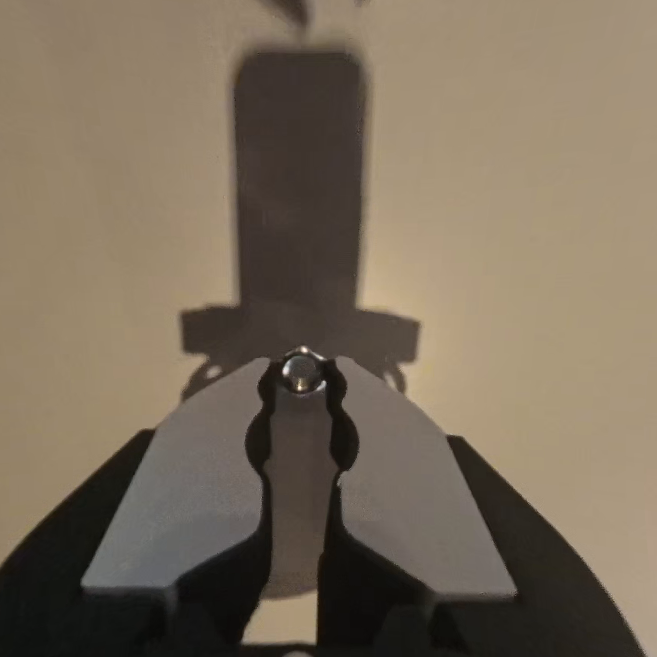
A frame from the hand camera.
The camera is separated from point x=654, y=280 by 17.5 cm.
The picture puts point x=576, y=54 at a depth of 16.5 cm.
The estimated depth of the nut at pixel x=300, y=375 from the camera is 13.9 cm.
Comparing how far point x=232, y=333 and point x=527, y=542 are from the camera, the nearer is point x=527, y=542.
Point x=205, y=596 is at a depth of 5.8 cm.
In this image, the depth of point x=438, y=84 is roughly 16.5 cm.
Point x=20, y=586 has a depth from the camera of 5.3 cm.
